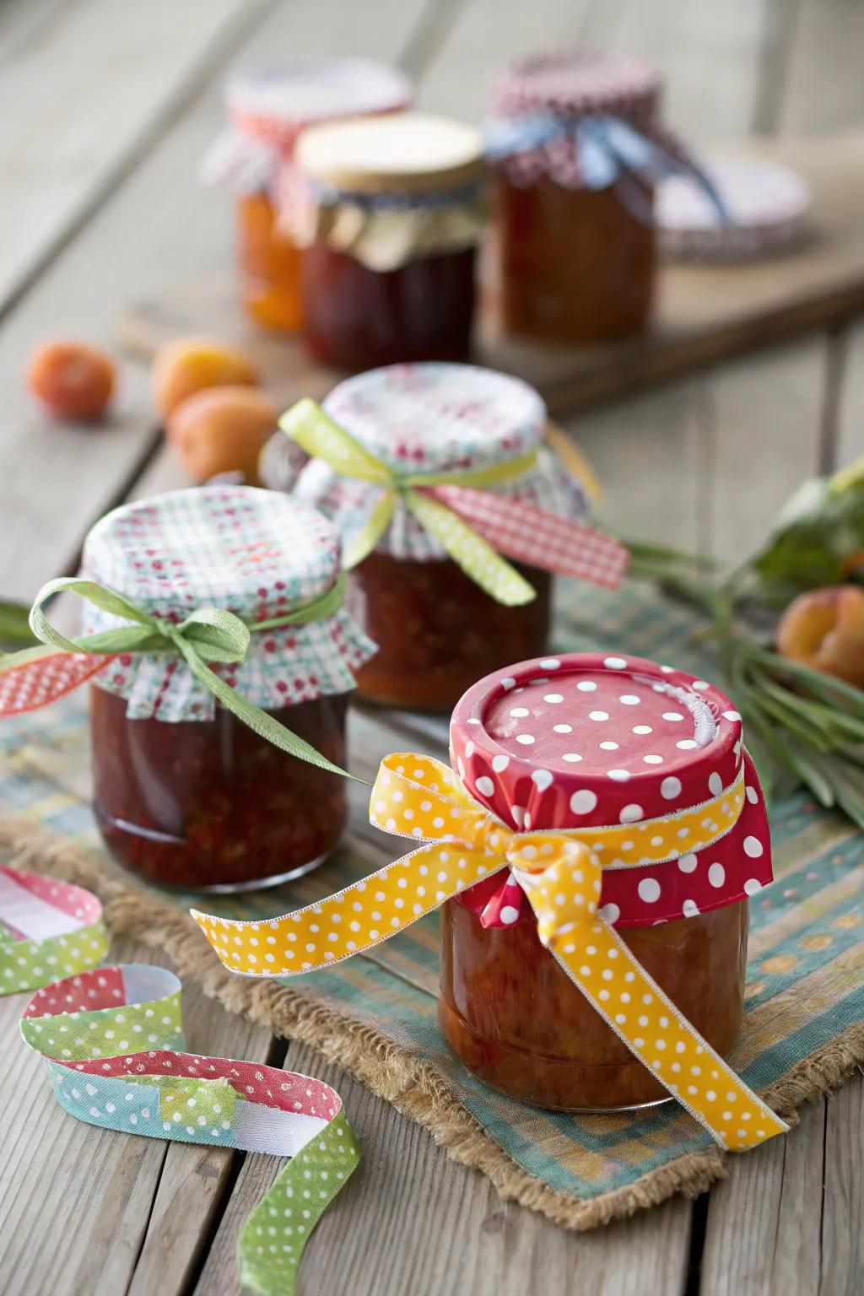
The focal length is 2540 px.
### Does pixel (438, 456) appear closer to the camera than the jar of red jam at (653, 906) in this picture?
no

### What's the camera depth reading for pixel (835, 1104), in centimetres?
63.2 centimeters

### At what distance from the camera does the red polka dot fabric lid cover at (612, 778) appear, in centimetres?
59.3 centimeters

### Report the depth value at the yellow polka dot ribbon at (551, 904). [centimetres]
58.2 centimeters

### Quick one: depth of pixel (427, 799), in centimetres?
61.6 centimeters

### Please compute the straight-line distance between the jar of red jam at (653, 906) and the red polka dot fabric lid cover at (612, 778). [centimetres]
3.3 centimeters

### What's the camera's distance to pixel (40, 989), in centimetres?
66.9 centimeters

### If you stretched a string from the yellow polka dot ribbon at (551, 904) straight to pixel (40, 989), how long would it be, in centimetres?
16.0 centimeters

